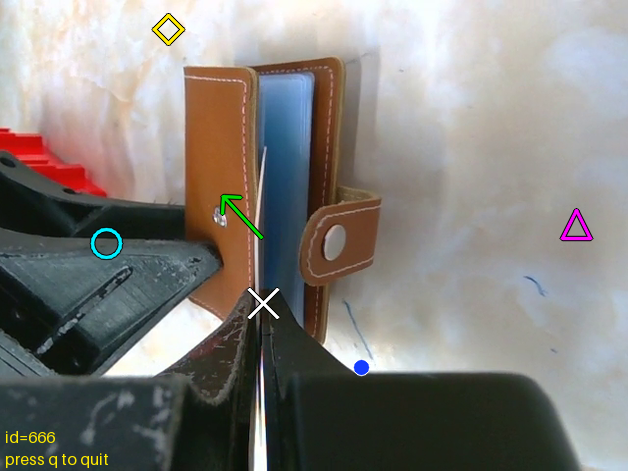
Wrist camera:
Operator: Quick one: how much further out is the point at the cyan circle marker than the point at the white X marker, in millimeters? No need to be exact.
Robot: About 32 millimetres.
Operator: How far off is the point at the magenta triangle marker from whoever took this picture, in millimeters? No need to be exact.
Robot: About 119 millimetres.
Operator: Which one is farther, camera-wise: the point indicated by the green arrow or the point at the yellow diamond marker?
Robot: The point at the yellow diamond marker.
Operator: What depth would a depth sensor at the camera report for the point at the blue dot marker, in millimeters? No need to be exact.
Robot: About 170 millimetres.
